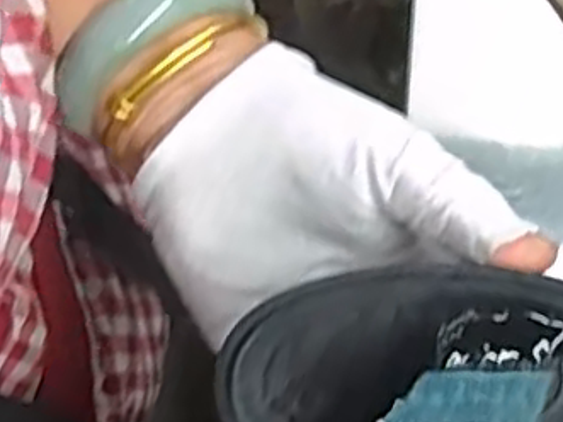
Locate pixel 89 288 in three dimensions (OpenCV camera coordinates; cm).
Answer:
(-7.9, 3.3, 42.6)

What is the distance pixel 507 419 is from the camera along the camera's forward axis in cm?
22.7

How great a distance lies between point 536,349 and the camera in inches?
9.22

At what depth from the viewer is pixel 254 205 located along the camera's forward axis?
286mm

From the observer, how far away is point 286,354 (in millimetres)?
260

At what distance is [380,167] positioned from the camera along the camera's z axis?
0.267 m

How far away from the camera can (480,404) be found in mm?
229

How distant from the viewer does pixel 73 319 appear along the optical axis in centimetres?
41.5

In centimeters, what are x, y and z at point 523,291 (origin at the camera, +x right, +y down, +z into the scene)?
(6.2, 2.1, 24.9)

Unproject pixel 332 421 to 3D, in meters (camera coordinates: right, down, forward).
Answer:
(0.014, 0.056, 0.262)

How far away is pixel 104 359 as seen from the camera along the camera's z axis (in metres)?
0.424

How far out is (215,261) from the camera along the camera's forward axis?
28.9 centimetres
